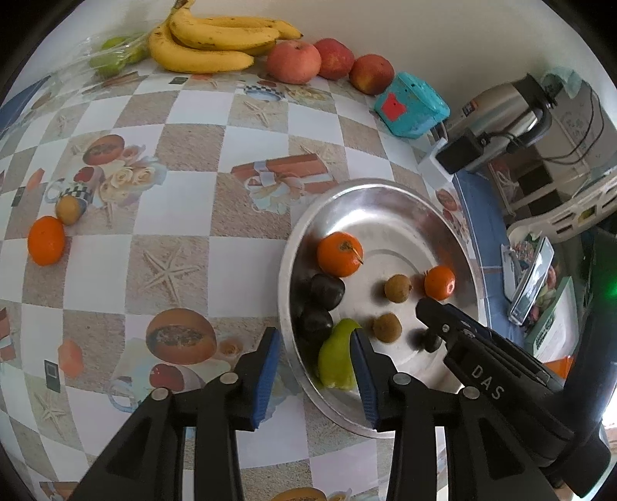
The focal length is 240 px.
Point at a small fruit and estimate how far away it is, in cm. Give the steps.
Pixel: (397, 289)
Endpoints: (391, 301), (404, 275)
Span in the image = sqrt((404 - 391)**2 + (301 - 275)**2) = 29 px
Actual span ~ 2.6 cm
Distance from the camera = focal length * actual span / span in the image = 240 * 2.6 / 29 = 21.5 cm
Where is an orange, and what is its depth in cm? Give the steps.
Pixel: (339, 251)
Endpoints: (317, 254), (362, 254)
Span in the image = 362 - 317 = 45 px
Actual span ~ 3.5 cm
Distance from the camera = focal length * actual span / span in the image = 240 * 3.5 / 45 = 18.7 cm
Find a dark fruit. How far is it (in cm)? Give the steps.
Pixel: (326, 291)
Endpoints: (309, 286), (342, 297)
Span in the image = sqrt((342 - 309)**2 + (297 - 286)**2) = 35 px
Actual span ~ 2.6 cm
Distance from the camera = focal length * actual span / span in the image = 240 * 2.6 / 35 = 17.8 cm
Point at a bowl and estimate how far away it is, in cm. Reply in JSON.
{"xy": [401, 234], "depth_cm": 24.1}
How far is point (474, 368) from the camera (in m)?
0.08
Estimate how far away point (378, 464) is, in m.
0.17
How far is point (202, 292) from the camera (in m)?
0.16
